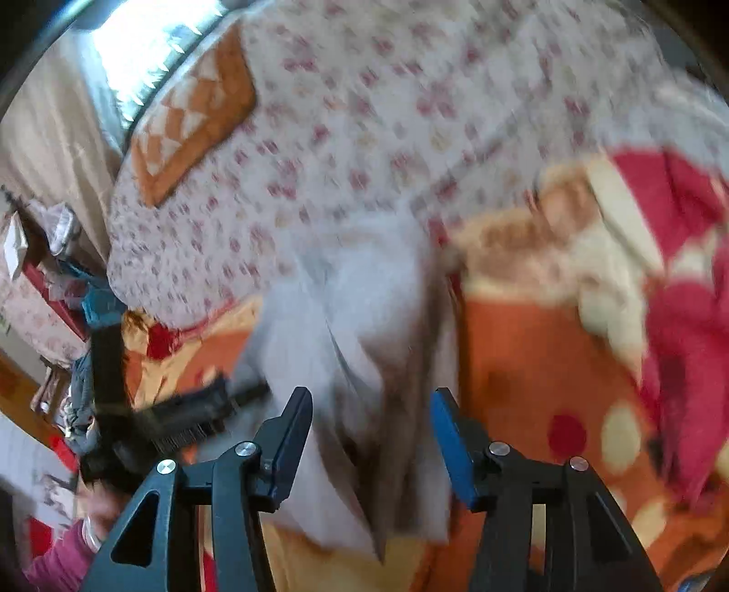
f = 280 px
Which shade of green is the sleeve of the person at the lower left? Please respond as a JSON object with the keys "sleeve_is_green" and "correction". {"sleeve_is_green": false, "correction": "The sleeve at the lower left is pink, not green."}
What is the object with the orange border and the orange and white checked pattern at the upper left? A cushion or pillow
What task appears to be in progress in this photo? A piece of light grey cloth, possibly a garment, appears to be being handled or folded with grippers.
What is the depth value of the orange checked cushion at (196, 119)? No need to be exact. approximately 13 in
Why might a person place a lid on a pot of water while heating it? A lid retains heat and steam, so the water boils sooner.
